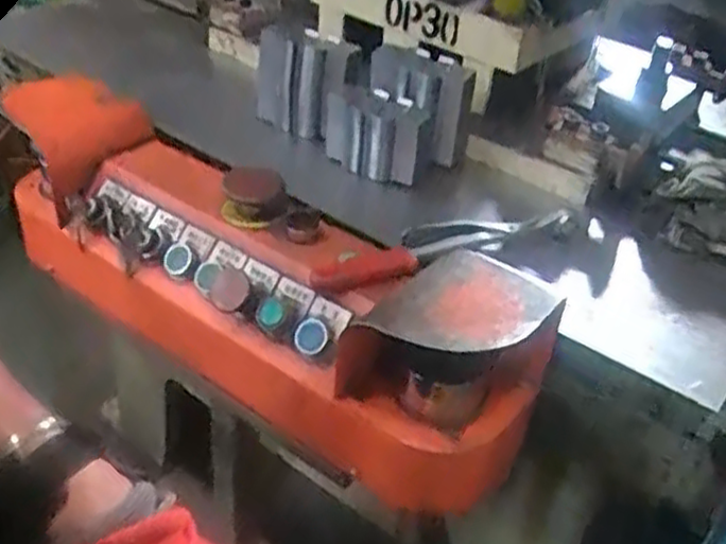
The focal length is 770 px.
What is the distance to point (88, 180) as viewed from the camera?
753 millimetres

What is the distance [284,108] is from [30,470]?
0.505 meters

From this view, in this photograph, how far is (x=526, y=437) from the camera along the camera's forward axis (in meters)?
0.794

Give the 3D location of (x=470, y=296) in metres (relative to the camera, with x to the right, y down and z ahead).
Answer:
(0.083, 0.019, 0.595)

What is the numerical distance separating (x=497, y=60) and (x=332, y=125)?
173 millimetres

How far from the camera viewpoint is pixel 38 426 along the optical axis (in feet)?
1.267

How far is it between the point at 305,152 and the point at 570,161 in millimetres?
268

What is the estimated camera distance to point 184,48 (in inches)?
40.56

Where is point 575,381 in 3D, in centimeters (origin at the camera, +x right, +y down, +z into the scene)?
(18.0, 9.2, 64.8)

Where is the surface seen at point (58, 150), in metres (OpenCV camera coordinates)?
(-0.294, -0.118, 0.752)

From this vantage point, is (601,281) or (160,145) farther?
(160,145)

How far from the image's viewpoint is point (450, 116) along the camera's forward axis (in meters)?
0.749

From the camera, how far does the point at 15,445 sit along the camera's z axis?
377 mm

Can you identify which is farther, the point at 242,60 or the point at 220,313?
the point at 242,60

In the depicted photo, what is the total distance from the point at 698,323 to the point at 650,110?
236mm

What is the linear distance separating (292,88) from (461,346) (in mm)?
381

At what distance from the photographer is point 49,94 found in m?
0.775

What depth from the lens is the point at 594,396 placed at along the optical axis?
0.647 metres

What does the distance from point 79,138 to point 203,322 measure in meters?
0.247

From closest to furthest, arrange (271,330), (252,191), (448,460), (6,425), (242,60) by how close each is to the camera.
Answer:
(6,425)
(448,460)
(271,330)
(252,191)
(242,60)

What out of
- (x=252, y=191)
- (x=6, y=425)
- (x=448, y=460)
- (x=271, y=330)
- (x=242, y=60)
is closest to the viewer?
(x=6, y=425)

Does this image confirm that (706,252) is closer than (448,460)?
No

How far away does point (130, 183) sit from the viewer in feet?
2.436
